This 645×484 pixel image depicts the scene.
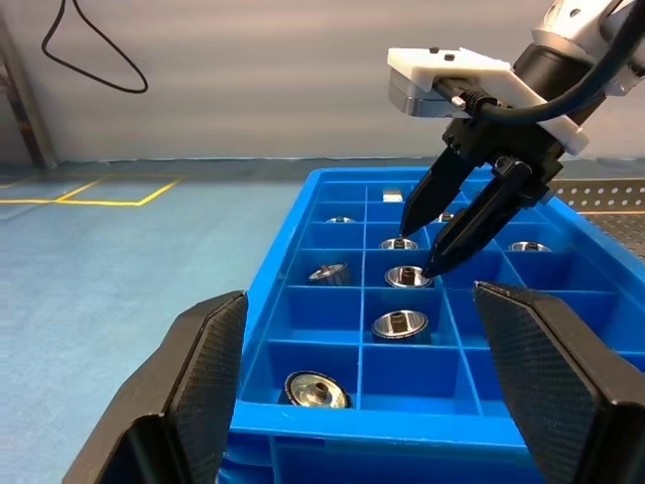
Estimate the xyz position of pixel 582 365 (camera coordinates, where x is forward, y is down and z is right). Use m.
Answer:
(0.065, 0.020, 0.043)

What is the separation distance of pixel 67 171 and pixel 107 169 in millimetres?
73

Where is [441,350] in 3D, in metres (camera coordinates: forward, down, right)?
(0.201, 0.054, 0.060)

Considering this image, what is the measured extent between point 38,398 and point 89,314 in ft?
0.292

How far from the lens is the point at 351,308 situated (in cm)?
26.2

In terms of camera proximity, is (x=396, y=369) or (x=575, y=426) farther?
(x=396, y=369)

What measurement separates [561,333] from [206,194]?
1.811ft

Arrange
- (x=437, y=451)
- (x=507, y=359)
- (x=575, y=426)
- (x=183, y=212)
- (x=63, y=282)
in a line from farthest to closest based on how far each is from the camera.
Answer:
1. (x=183, y=212)
2. (x=63, y=282)
3. (x=437, y=451)
4. (x=507, y=359)
5. (x=575, y=426)

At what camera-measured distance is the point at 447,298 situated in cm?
24.1

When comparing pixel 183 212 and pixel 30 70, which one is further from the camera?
pixel 30 70

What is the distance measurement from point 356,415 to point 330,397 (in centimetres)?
5.0

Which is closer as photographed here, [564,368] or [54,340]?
[564,368]

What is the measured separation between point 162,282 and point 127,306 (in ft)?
0.131

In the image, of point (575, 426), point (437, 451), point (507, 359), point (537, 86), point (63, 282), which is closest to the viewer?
point (575, 426)

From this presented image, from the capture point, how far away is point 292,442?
0.463ft

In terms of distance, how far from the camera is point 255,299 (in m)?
0.218

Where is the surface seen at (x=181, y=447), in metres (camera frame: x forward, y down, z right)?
(0.063, 0.032, -0.023)

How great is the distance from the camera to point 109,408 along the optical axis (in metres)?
0.062

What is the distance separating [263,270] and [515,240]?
21.7 cm

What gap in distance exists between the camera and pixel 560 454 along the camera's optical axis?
6.8cm

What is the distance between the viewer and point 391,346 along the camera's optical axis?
0.671 ft

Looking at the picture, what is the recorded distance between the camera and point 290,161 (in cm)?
71.4

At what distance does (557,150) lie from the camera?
0.210 metres
